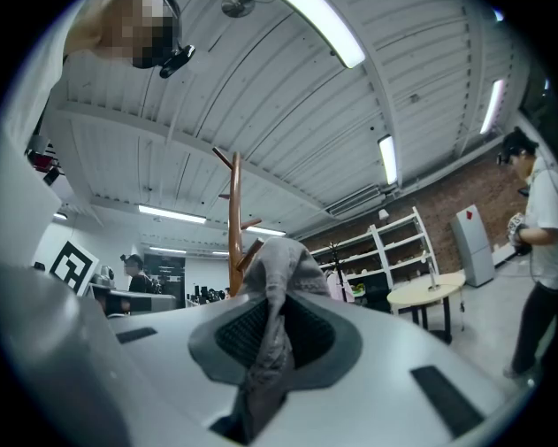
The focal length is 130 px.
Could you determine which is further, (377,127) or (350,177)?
(350,177)

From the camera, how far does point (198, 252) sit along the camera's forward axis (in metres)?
3.715

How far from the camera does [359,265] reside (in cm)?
269.7

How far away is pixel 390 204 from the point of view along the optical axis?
2.672m

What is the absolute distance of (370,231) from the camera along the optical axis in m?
2.572

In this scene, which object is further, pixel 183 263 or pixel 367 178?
pixel 183 263

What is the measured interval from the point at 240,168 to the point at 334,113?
158.9 cm

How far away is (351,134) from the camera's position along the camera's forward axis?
1.521 metres

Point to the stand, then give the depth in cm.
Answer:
(233, 234), 31.5 cm

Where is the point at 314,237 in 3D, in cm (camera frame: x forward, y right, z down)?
(411.6, 111.5, 44.8)

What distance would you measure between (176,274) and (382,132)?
6400 mm

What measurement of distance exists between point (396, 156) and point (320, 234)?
285.7cm

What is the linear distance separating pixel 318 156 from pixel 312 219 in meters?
2.285

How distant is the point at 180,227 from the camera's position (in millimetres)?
2979

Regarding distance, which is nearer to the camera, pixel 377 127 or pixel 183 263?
pixel 377 127

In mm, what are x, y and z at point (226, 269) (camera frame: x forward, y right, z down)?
(4163, -1738, 1535)

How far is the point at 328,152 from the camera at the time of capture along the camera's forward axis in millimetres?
1800

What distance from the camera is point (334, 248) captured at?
2.012 metres
